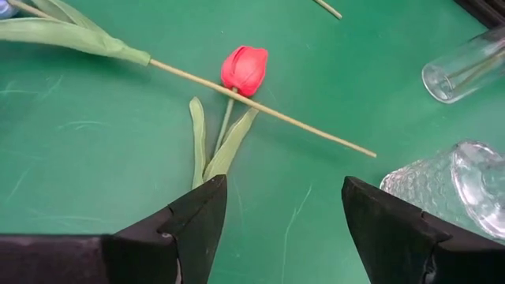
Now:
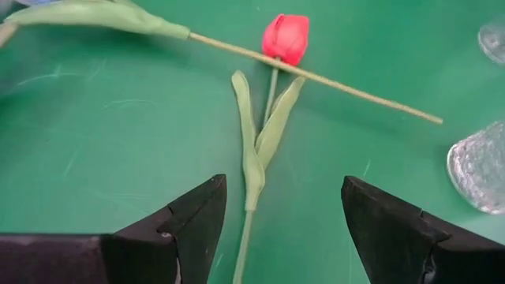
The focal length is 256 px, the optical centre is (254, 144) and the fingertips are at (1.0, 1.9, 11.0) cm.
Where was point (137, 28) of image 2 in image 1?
[97, 50]
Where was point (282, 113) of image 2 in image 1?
[234, 142]
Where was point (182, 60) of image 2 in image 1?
[139, 82]
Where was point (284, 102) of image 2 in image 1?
[237, 132]
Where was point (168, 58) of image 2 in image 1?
[124, 79]
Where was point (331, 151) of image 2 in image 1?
[277, 178]
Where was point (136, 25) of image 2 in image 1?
[96, 48]
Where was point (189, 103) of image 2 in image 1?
[144, 128]
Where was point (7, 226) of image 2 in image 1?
out of view
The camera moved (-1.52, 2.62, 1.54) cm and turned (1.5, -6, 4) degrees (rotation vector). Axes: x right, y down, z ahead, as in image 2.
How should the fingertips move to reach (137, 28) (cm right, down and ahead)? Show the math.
Same point in image 1: (97, 50)
Lens distortion: small
Without the rotation = (97, 50) rotated by (-1.5, 6, -4) degrees = (127, 72)
Shift in y = 72 - 28 = 44 px
Pixels from centre = 72 - 144 = -72 px
Depth = (focal length * move down - pixels from centre * move ahead) / shift = (256 * 2.62 - (-72) * 1.54) / 44 = (670.72 - (-110.88)) / 44 = 781.6 / 44 = 17.8 cm
Right of the camera = (x - centre x) * depth / focal length = (137 - 254) * 17.8 / 256 = -8.1 cm
Down from the camera = (y - centre y) * depth / focal length = (28 - 144) * 17.8 / 256 = -8.1 cm
Offset = (right, down, depth) - fingertips = (-8.1, -8.1, 17.8) - (1.0, 1.9, 11.0) = (-9.1, -10.0, 6.8) cm
Would closing now pinch that exact spot? no
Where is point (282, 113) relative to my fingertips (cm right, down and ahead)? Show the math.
Same point in image 1: (234, 142)
Lens distortion: small
Without the rotation = (234, 142) rotated by (-1.5, 6, -4) degrees = (261, 149)
Shift in y = 149 - 113 = 36 px
Pixels from centre = 149 - 144 = 5 px
Depth = (focal length * move down - pixels from centre * move ahead) / shift = (256 * 2.62 - 5 * 1.54) / 36 = (670.72 - 7.7) / 36 = 663.02 / 36 = 18.4 cm
Right of the camera = (x - centre x) * depth / focal length = (282 - 254) * 18.4 / 256 = 2.0 cm
Down from the camera = (y - centre y) * depth / focal length = (113 - 144) * 18.4 / 256 = -2.2 cm
Offset = (right, down, depth) - fingertips = (2.0, -2.2, 18.4) - (1.0, 1.9, 11.0) = (1.0, -4.1, 7.4) cm
Would closing now pinch that exact spot? no
